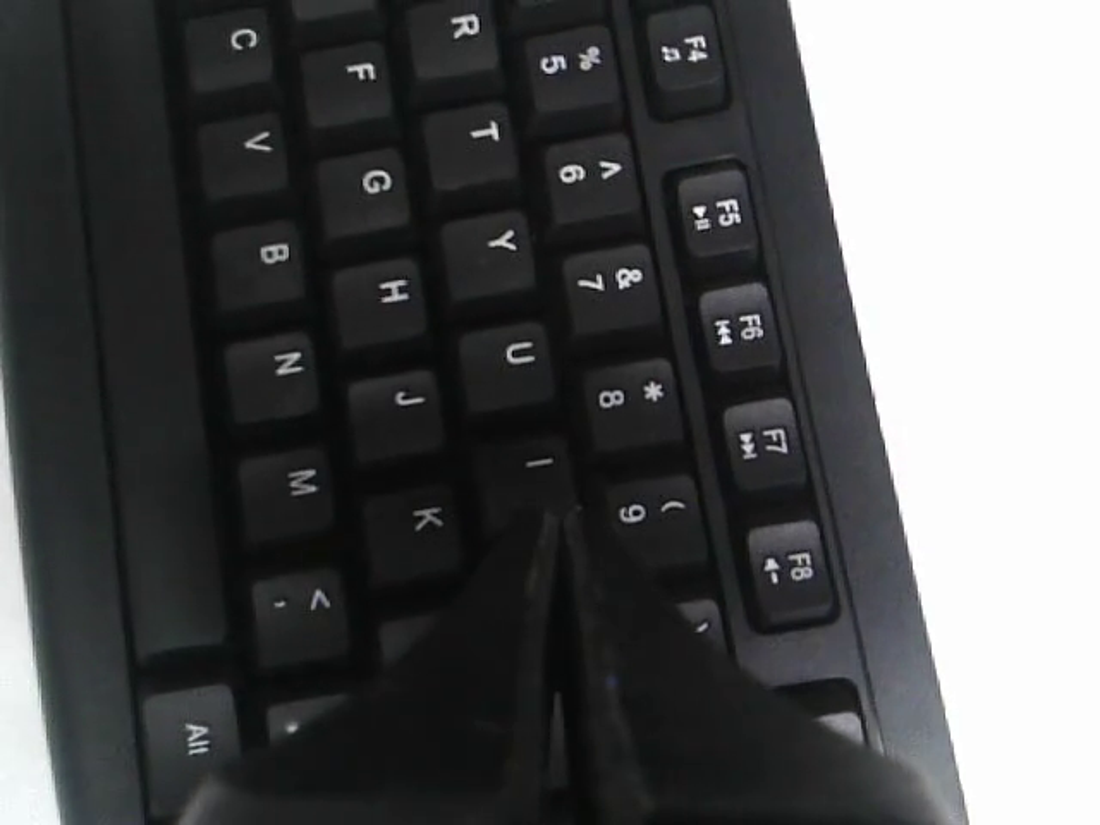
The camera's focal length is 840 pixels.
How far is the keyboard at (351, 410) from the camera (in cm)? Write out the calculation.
True size: about 13.1 cm
Opposite edges: (57, 411), (872, 410)
Size in the image = sqrt((872 - 57)^2 + (411 - 410)^2) = 815 px
Depth = focal length * true size / size in the image = 840 * 13.1 / 815 = 13.5 cm
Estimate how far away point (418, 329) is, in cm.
13.5
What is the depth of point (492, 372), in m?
0.133
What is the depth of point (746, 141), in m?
0.141
